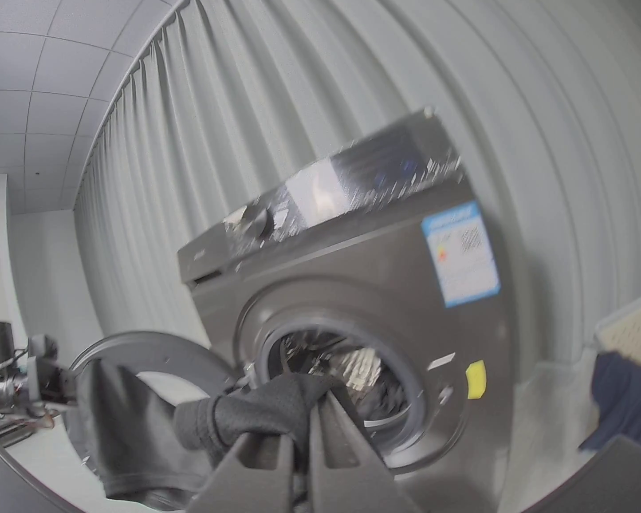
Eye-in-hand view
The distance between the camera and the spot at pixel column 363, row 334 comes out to 0.33 m.
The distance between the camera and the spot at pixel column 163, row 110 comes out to 1.19 m.
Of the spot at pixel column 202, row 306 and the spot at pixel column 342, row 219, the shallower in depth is the spot at pixel column 342, row 219.
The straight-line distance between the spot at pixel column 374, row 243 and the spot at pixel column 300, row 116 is 0.83 m.
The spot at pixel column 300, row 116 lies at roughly 0.88 m from the camera.
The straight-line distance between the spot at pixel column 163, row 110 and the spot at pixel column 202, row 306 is 1.55 m.
